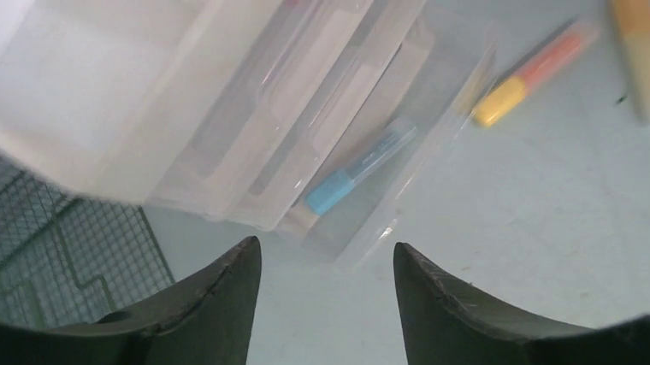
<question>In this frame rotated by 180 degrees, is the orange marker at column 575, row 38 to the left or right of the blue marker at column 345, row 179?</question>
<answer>left</answer>
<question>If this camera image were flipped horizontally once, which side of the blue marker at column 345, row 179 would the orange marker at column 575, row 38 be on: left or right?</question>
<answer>left</answer>
